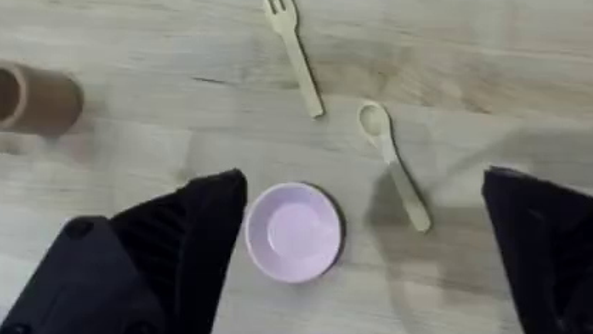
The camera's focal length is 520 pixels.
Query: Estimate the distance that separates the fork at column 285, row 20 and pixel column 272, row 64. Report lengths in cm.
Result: 3.8 centimetres
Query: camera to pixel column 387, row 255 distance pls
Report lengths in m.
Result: 0.406 metres
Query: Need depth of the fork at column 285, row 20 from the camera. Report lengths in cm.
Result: 43.5 centimetres
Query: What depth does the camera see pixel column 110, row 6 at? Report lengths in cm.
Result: 49.1 centimetres
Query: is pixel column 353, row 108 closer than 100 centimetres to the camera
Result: yes
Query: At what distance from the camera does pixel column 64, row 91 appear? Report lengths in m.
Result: 0.478 metres
